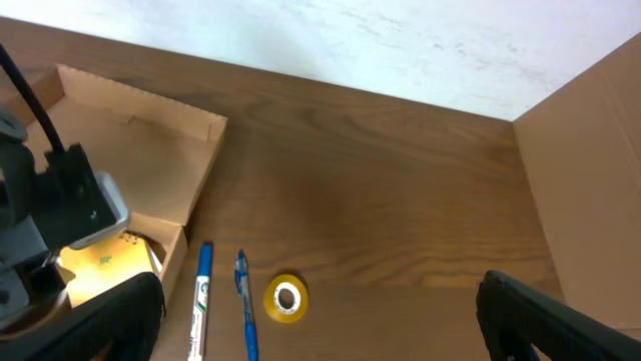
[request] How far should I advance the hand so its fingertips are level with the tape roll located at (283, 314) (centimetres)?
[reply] Around 22.1 centimetres
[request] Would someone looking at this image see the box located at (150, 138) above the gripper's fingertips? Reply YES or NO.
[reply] YES
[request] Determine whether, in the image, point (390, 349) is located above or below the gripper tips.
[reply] Below
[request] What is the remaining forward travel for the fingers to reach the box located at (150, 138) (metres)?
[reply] Around 0.330 metres
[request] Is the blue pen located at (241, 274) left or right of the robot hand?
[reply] Left
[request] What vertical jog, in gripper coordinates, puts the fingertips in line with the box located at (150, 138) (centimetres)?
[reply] Down: 5.6 centimetres
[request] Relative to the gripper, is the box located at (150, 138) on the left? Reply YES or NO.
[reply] YES
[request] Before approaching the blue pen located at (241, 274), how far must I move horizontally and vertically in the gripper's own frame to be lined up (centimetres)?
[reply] Left: 9.8 centimetres, down: 21.0 centimetres
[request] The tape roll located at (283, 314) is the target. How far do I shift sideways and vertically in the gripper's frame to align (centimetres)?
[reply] Left: 4.3 centimetres, down: 24.5 centimetres
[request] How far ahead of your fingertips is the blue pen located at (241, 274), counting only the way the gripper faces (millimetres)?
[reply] Around 253 millimetres
